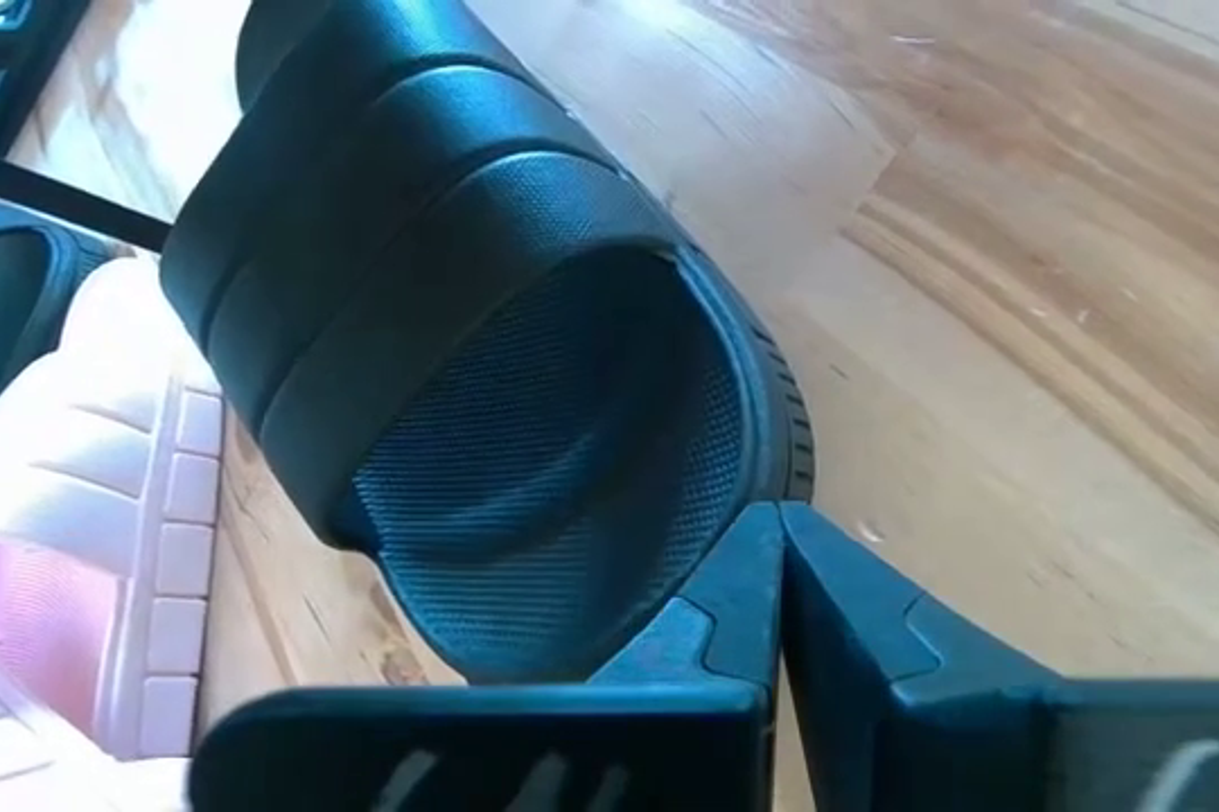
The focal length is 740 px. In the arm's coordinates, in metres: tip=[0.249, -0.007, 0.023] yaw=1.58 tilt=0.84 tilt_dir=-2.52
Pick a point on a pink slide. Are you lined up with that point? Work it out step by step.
Pink slide: at (100, 431)
Where the gripper would land if lowered vertically: (867, 551)
Gap right in the image ≈ -0.244 m
Gap up in the image ≈ 0.047 m
Image right, in the arm's axes = (cos(yaw), sin(yaw)) = (cos(1.58), sin(1.58)) = (-0.009, 1.000)
Image up, in the arm's axes = (-sin(yaw), cos(yaw)) = (-1.000, -0.009)
Move = gap right · image right + gap up · image up = -0.244 · (-0.009, 1.000) + 0.047 · (-1.000, -0.009) = (-0.045, -0.244) m
Goal = tip + move = (0.249, -0.007) + (-0.045, -0.244) = (0.204, -0.251) m
Distance to move = √((-0.045)² + (-0.244)²) = 0.248 m
Lined up (within 0.02 m)? 0.248 ≥ 0.02, so no
